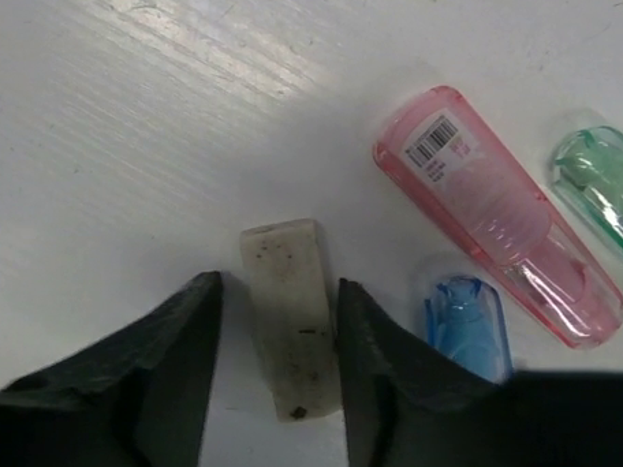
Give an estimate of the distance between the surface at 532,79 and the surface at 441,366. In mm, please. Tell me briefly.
It's about 93 millimeters.
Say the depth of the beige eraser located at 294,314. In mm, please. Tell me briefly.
The camera is 146 millimeters from the beige eraser located at 294,314.
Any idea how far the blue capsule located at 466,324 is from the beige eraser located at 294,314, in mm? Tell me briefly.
I get 46 millimeters.
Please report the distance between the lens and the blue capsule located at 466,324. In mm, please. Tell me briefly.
145 millimeters, roughly.
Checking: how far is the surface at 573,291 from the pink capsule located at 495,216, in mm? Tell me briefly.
My estimate is 31 millimeters.
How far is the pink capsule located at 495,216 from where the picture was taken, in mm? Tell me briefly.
Close to 137 millimeters.
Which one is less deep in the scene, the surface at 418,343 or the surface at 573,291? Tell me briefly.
Should be the surface at 418,343.
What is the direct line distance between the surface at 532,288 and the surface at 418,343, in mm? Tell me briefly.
approx 61 millimeters
